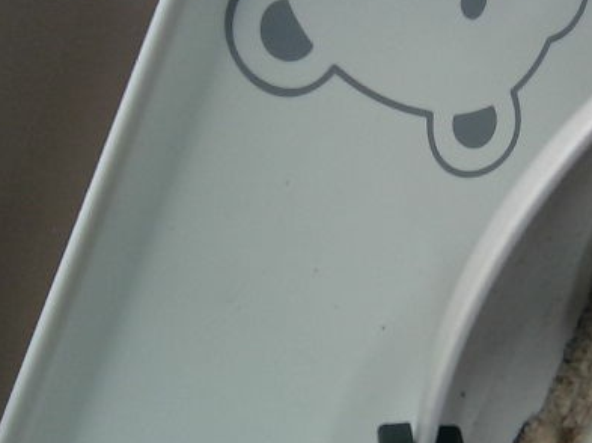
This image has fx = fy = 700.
What depth would a depth sensor at the camera report for the point at 482,333?
a. 15.3 centimeters
b. 68.4 centimeters
c. 32.4 centimeters
a. 15.3 centimeters

The point at 125,204 — depth?
a. 19.6 centimeters
b. 4.5 centimeters
c. 9.4 centimeters
a. 19.6 centimeters

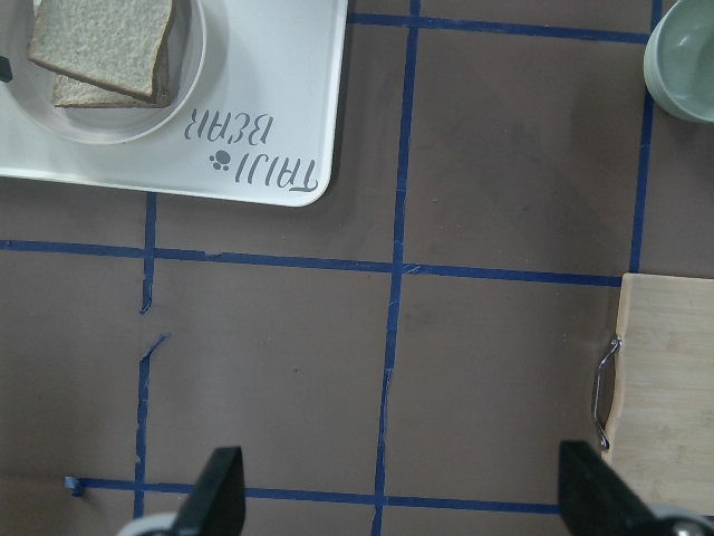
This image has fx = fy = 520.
What depth would a depth sensor at the camera report for the point at 522,92?
a. 50.7 centimeters
b. 108.9 centimeters
a. 50.7 centimeters

The point at 240,16 — depth?
a. 27.3 centimeters
b. 90.6 centimeters
c. 49.8 centimeters
c. 49.8 centimeters

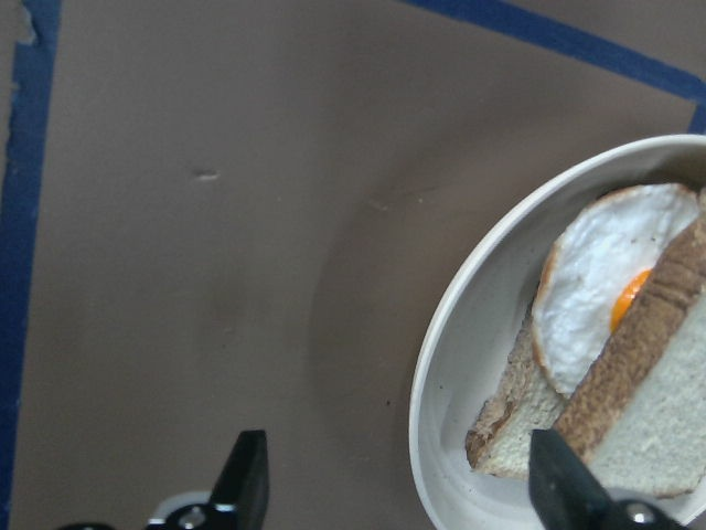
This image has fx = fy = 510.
What depth would a depth sensor at the camera report for the point at 200,448?
a. 5.2 centimeters
b. 9.7 centimeters
c. 18.3 centimeters
c. 18.3 centimeters

The point at 339,122 — depth?
a. 16.0 centimeters
b. 48.7 centimeters
c. 33.6 centimeters
d. 23.2 centimeters
a. 16.0 centimeters

